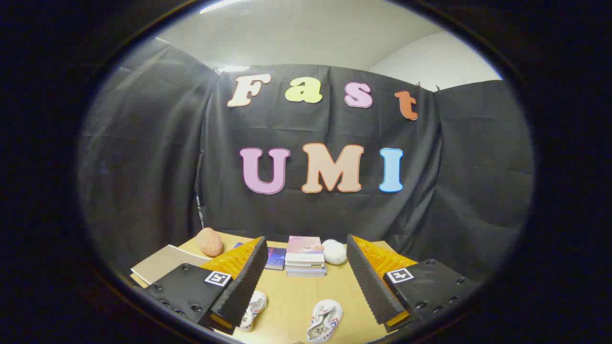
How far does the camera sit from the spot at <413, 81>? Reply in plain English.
The spot at <413, 81> lies at roughly 83.0 cm from the camera.
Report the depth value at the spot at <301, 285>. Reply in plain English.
The camera is separated from the spot at <301, 285> by 44.7 cm.
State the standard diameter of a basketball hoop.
A standard basketball hoop is 18 inches (about 46 cm) in diameter.
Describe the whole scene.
A light wooden table holds a pair of white shoes, a stack of books and a couple of round, fuzzy-looking objects. Black curtains surround it, with large colourful letters reading "Fast UMI" on the back one. Two dark gripper jaws with orange parts and square markers reach in from the lower edges.
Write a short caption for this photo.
A gripper reaches over a table of books and shoes beneath colourful letters.
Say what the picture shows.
A fisheye view shows a two-fingered gripper over a wooden table with shoes, books and round fuzzy objects, in front of a black curtain with colourful letters.
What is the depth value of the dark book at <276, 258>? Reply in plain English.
The dark book at <276, 258> has a depth from the camera of 58.6 cm.
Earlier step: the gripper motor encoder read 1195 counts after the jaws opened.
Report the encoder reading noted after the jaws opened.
1195 counts
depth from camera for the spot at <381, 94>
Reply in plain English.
Along the camera's viewing axis, the spot at <381, 94> is 85.5 cm out.
